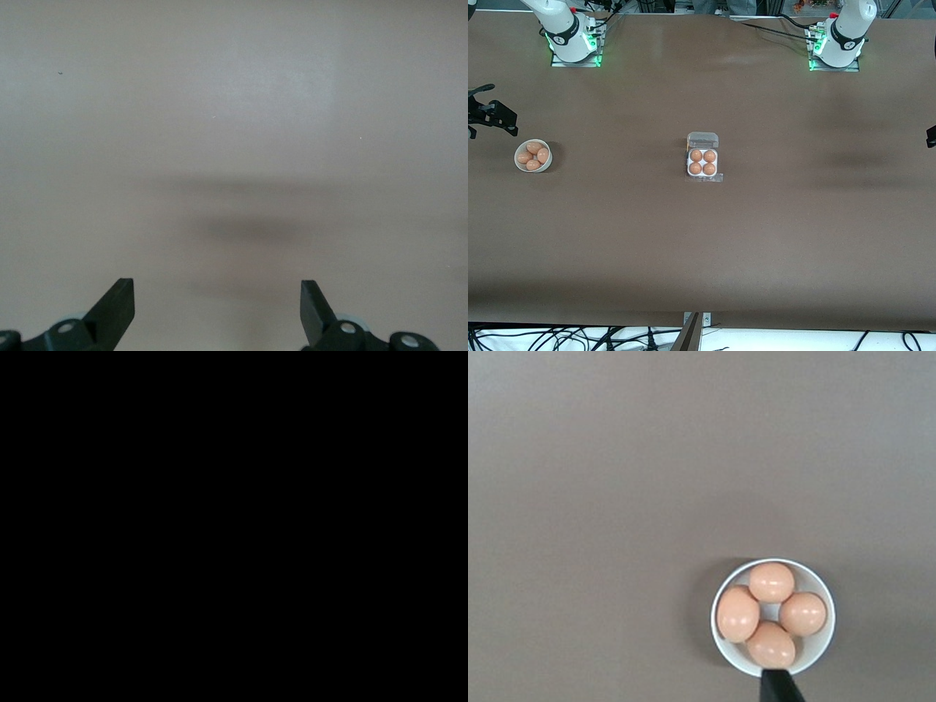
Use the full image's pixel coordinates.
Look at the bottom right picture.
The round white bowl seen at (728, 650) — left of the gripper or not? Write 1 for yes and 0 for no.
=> 0
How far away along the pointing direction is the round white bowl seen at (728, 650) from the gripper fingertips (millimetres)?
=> Around 350 millimetres.
